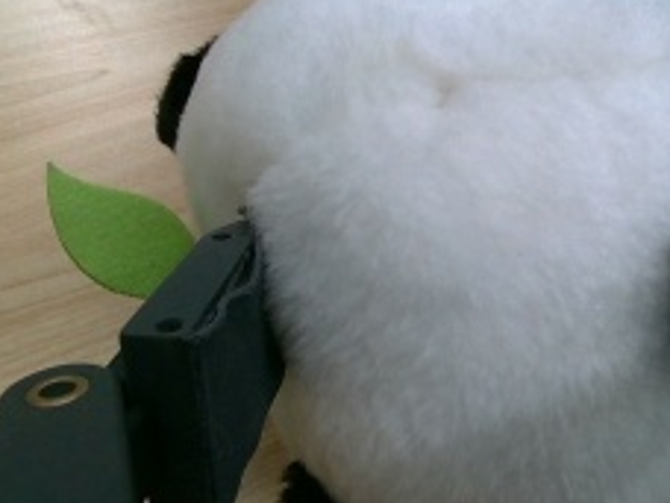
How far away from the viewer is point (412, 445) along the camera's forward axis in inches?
3.08

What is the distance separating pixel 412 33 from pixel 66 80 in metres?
0.17

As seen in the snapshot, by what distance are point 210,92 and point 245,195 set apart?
0.02m

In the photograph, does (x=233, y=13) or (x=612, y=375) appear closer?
(x=612, y=375)

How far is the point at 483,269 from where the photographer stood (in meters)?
0.07

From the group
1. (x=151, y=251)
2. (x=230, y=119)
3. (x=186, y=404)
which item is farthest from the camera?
(x=151, y=251)

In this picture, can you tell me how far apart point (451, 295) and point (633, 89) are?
0.133 feet

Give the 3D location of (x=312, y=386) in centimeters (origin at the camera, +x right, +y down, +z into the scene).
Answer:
(-0.3, 1.8, 8.5)

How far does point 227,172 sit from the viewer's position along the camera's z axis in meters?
0.10

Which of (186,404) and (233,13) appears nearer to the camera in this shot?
(186,404)

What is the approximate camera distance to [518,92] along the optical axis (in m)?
0.08

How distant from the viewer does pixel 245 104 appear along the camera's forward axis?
0.297 ft

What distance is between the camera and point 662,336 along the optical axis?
7.8cm

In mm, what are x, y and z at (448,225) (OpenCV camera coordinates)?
(14, -3, 76)

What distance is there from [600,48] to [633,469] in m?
0.06

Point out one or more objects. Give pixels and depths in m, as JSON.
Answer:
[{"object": "green felt leaf", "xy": [110, 233], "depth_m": 0.190}]

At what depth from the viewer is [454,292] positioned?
0.247 feet

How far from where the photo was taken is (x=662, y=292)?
0.08 m
